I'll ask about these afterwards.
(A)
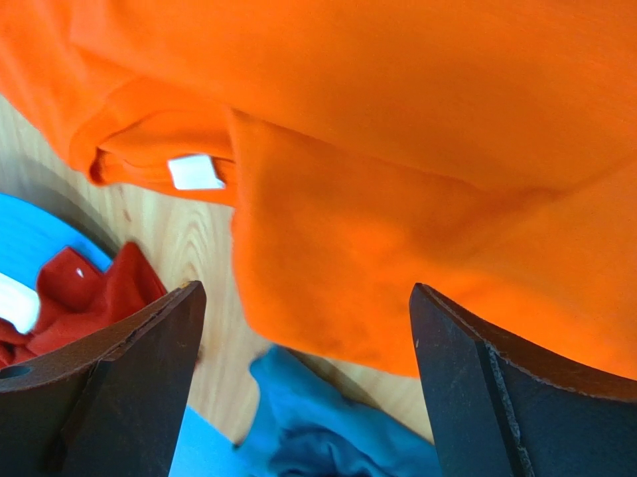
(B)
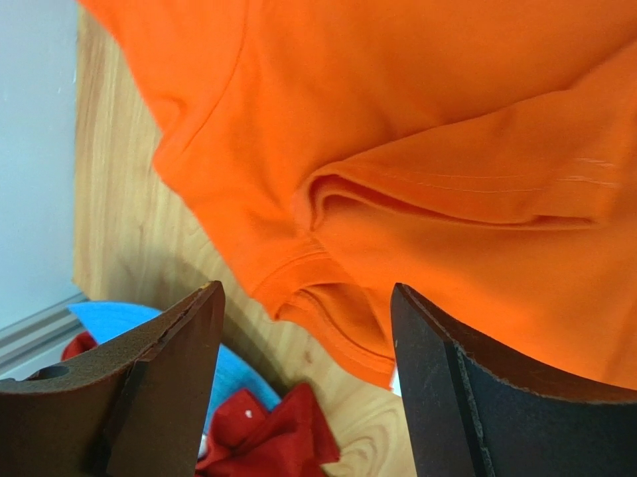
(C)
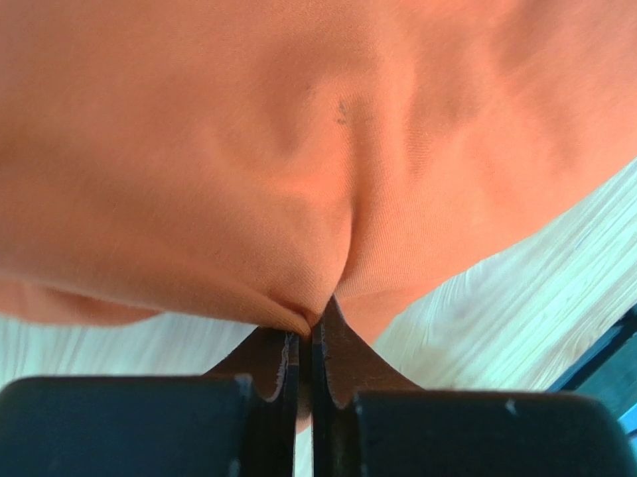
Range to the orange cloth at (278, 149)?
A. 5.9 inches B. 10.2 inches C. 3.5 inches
A.
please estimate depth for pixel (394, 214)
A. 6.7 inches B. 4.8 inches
A.
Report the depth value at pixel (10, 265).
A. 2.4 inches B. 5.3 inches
B.
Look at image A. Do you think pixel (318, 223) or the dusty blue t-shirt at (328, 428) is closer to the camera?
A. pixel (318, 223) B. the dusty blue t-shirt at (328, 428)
A.
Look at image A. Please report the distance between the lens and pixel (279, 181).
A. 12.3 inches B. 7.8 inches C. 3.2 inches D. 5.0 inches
B.
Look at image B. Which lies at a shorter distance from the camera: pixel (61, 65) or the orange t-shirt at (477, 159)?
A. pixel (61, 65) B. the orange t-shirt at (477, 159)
B.
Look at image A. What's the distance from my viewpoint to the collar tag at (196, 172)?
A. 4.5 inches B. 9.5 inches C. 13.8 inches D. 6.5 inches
B.
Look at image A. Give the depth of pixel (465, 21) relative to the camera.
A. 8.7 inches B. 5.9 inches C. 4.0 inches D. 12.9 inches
B.
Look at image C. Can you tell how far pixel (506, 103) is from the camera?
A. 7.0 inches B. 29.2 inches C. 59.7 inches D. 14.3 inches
A.
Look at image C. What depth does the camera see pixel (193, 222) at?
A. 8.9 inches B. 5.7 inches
B.
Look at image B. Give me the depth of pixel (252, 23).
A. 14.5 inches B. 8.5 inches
B.
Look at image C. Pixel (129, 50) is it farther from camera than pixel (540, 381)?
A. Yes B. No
B.
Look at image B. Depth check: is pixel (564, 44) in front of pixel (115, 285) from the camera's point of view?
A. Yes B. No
A.
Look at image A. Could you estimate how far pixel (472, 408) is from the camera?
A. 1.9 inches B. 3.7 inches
B.
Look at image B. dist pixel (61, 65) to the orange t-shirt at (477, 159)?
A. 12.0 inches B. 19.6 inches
A.
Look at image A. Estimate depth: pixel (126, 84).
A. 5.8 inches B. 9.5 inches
B.
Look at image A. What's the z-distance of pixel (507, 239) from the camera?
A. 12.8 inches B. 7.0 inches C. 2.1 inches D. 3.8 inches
B.
